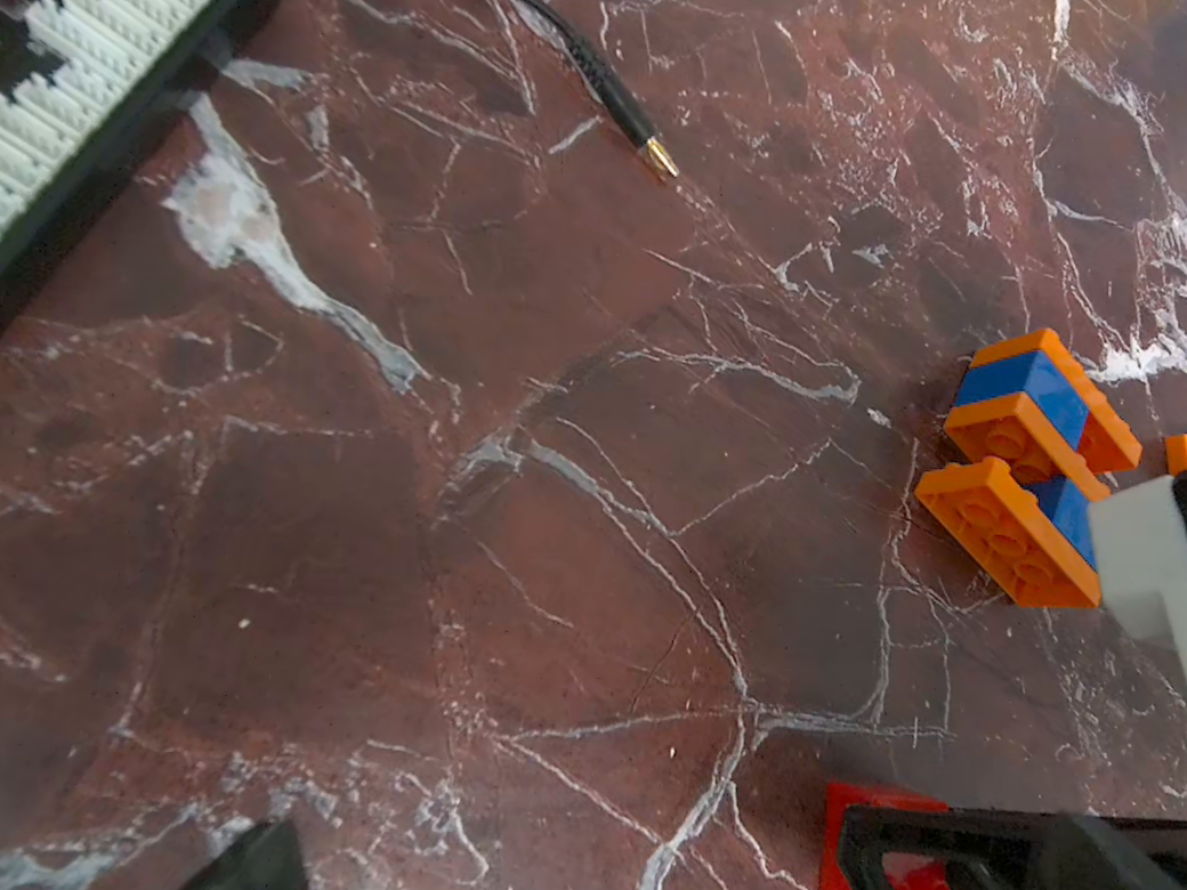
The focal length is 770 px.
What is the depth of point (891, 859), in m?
0.21
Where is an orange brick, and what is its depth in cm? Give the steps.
Pixel: (982, 507)
Edges: (948, 467), (1081, 607)
Span in pixels = sqrt((1081 - 948)**2 + (607 - 467)**2) = 193 px
Real span ~ 6.8 cm
Distance = focal length * real span / span in pixels = 770 * 6.8 / 193 = 27.1 cm
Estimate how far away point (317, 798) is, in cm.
16.7
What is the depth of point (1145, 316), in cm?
36.5
